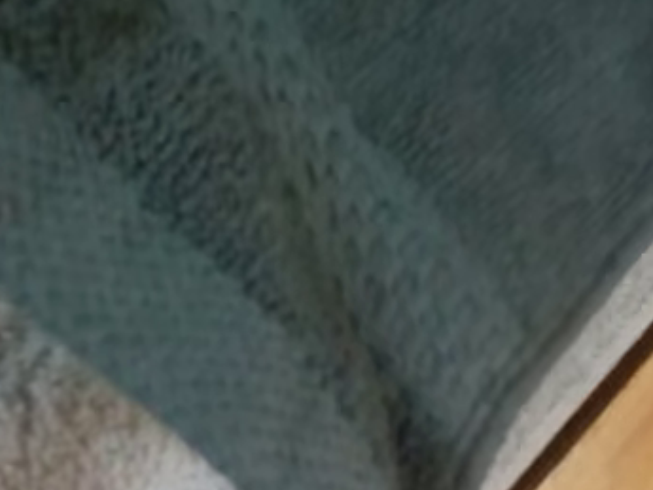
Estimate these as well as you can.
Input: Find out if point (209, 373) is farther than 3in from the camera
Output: Yes
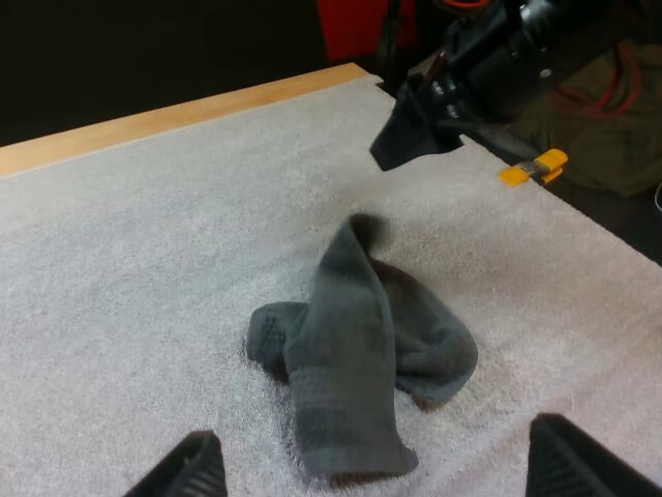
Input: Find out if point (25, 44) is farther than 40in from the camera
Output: No
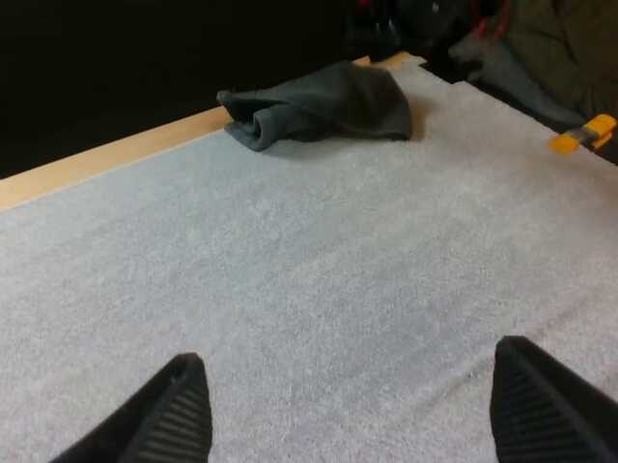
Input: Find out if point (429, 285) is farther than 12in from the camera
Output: Yes
